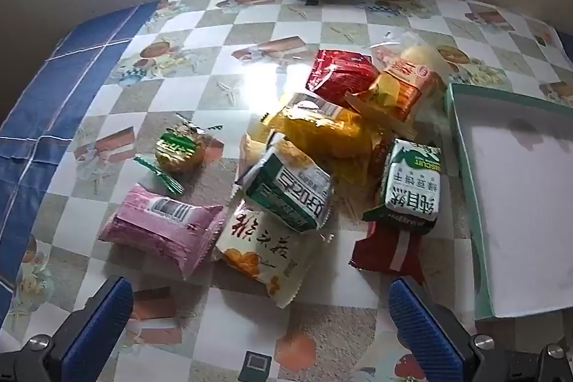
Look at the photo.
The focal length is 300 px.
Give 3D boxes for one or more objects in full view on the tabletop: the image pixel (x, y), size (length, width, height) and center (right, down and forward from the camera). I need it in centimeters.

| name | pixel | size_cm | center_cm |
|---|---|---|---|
| pink snack package | [185, 234] | [10.3, 6.0, 3.7] | [-10.6, 3.0, 23.7] |
| gold green wrapped candy | [176, 152] | [4.7, 4.0, 2.3] | [-10.5, -3.6, 28.0] |

